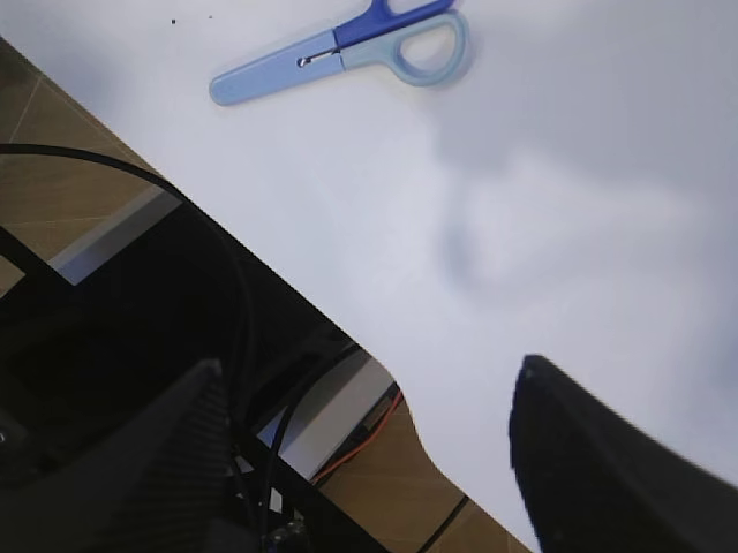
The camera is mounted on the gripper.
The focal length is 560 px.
How far from the camera would you say the blue scissors at [347, 52] is? Tell me briefly. -> The estimated depth of the blue scissors at [347, 52] from the camera is 0.249 m.
Give me the depth of point [305, 74]. Tell me briefly. -> Relative to the camera, point [305, 74] sits at a depth of 0.258 m.
Find the real distance, not the image one, between point [242, 186] and the blue scissors at [347, 52]. Tell me briefly. -> The blue scissors at [347, 52] lies at a distance from point [242, 186] of about 0.086 m.
Point [278, 257] and point [707, 353]: which is further from the camera? Tell me briefly. -> Of point [278, 257] and point [707, 353], the more remote from the camera is point [278, 257].
Find the depth of point [191, 478]. Tell me briefly. -> The camera is separated from point [191, 478] by 0.098 m.
Determine whether point [212, 371] is positioned at a distance of less than 0.06 m from the camera. -> no
